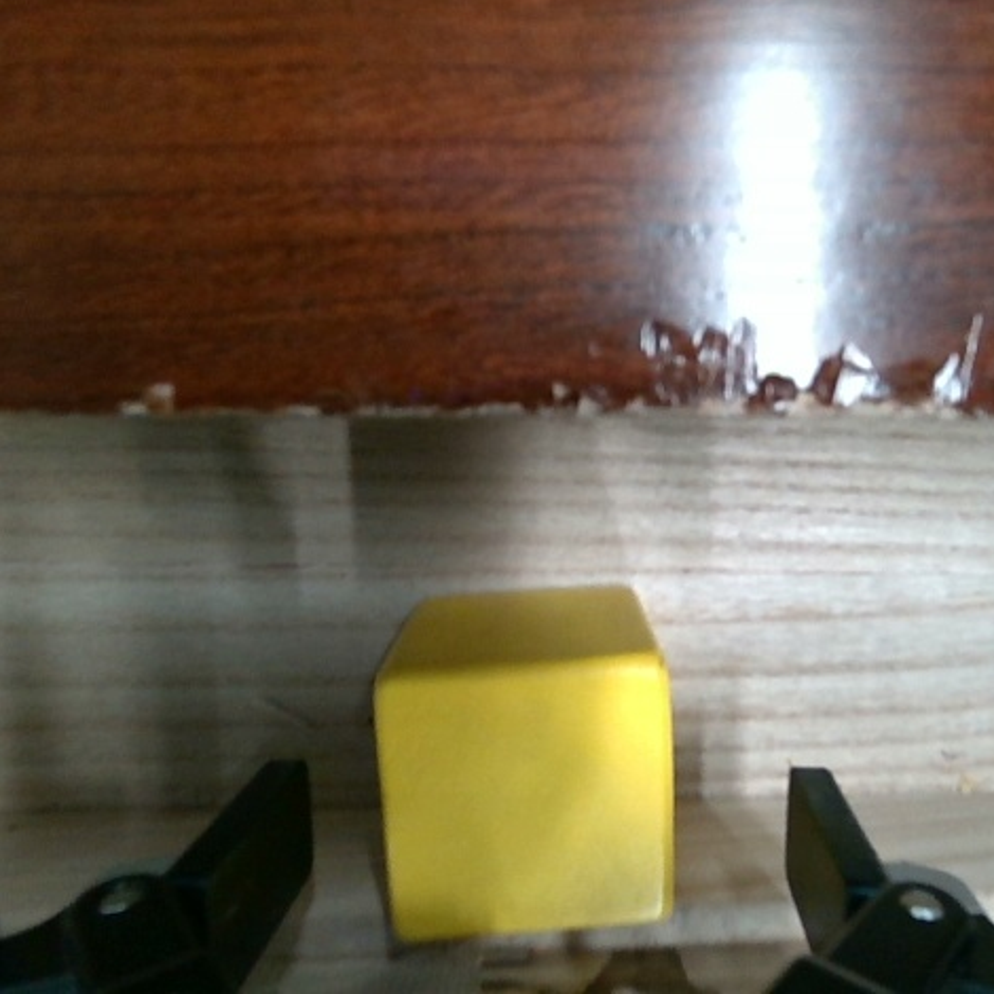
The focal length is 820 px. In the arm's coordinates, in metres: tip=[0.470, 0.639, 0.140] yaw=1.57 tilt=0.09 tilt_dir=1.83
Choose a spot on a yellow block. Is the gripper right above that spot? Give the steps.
Yellow block: at (523, 703)
Spot straight below the gripper: (556, 787)
Offset right in the picture ≈ -0.005 m
Offset up in the picture ≈ 0.027 m
Picture right, in the arm's axes = (cos(yaw), sin(yaw)) = (cos(1.57), sin(1.57)) = (0.001, 1.000)
Picture up, in the arm's axes = (-sin(yaw), cos(yaw)) = (-1.000, 0.001)
Move = offset right * picture right + offset up * picture up = -0.005 * (0.001, 1.000) + 0.027 * (-1.000, 0.001) = (-0.027, -0.005) m
Target = tip + move = (0.470, 0.639) + (-0.027, -0.005) = (0.443, 0.634) m
Distance to move = sqrt((-0.027)^2 + (-0.005)^2) = 0.027 m
Lined up (within 0.02 m)? 0.027 >= 0.02, so no
